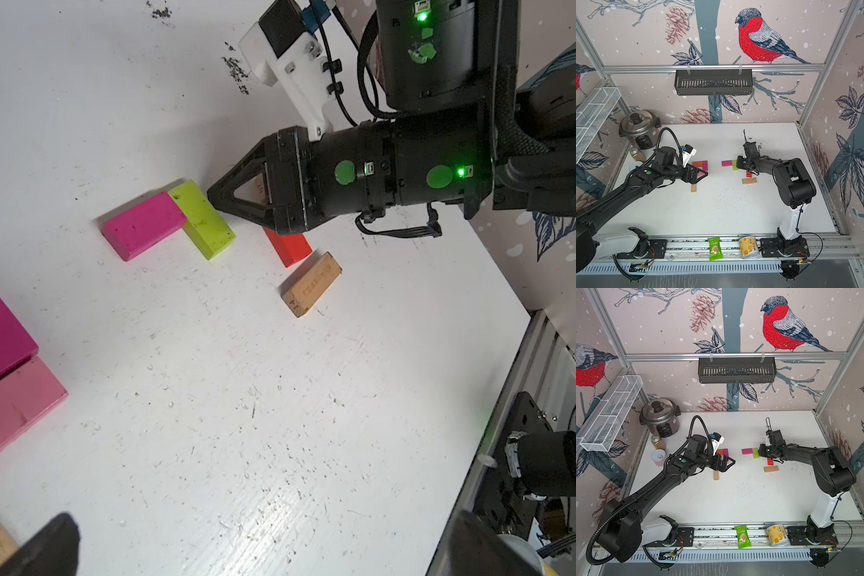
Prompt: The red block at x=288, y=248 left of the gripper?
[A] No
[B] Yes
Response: A

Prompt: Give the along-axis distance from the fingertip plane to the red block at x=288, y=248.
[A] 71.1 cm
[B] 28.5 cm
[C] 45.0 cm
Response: B

